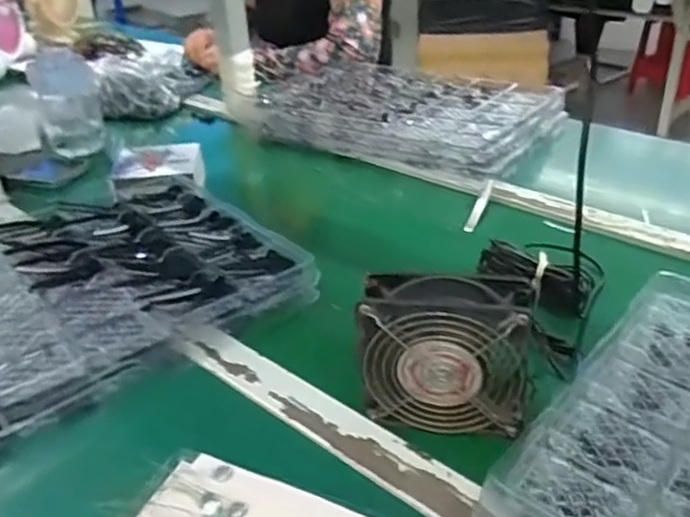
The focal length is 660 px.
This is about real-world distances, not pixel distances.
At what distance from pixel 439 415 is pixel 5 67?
148.0 centimetres

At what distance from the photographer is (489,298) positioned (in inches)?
18.30

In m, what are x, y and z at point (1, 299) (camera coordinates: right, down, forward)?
(-0.310, 0.037, 0.620)

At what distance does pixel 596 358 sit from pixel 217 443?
1.095 feet

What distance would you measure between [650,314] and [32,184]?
813 mm

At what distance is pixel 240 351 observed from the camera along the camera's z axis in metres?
0.59

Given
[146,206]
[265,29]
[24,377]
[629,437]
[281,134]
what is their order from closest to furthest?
1. [629,437]
2. [24,377]
3. [146,206]
4. [281,134]
5. [265,29]

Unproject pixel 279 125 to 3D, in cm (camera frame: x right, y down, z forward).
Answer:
(-10.5, -21.5, 107.8)

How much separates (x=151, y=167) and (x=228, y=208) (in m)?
0.17

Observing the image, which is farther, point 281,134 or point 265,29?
point 265,29

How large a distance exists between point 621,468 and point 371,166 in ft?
2.26

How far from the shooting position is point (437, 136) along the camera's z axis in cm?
94.3

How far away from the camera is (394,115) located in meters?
1.02

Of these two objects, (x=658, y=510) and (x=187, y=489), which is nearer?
(x=658, y=510)

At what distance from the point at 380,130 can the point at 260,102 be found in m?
0.25

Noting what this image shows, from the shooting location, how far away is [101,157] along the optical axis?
1.08 metres

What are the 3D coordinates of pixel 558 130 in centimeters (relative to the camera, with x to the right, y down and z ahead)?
(33.8, -20.3, 103.0)

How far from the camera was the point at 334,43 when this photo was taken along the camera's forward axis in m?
1.35

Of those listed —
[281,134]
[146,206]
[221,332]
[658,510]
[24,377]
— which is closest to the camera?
[658,510]

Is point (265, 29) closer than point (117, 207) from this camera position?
No

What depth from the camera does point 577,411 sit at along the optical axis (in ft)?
1.45

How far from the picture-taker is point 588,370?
0.47 m

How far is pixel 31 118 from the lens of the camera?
3.770ft
